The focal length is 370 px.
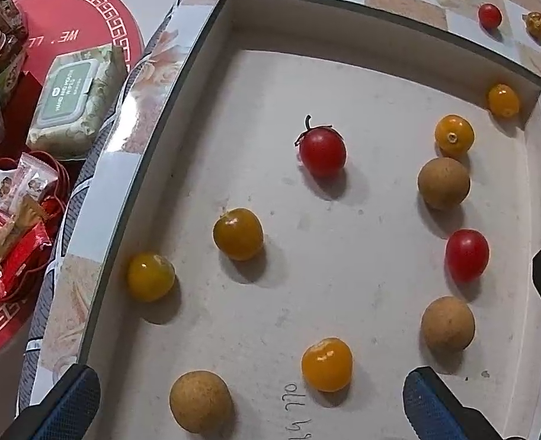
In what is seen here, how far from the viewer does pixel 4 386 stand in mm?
467

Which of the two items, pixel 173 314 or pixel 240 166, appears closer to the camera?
pixel 173 314

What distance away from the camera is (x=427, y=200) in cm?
16.6

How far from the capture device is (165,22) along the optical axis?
0.755 ft

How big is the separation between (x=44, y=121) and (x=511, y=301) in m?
0.462

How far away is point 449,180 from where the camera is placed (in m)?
0.157

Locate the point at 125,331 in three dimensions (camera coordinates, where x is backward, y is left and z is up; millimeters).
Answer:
(-156, 68, -51)

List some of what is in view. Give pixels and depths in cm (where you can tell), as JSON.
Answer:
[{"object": "wipes pack", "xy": [77, 97], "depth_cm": 36.3}, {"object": "shallow white tray", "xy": [365, 5]}]

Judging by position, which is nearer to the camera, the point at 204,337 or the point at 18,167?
the point at 204,337

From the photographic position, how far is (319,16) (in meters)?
0.197

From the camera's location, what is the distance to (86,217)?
0.181m

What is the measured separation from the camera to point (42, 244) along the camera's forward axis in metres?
0.322

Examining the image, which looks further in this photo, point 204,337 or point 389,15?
point 389,15

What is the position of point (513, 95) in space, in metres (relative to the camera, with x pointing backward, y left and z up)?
(-0.186, -0.154, 0.083)

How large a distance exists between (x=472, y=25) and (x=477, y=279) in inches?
8.22

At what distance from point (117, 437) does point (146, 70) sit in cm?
21.2

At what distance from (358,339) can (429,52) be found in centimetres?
17.5

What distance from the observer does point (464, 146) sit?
0.175m
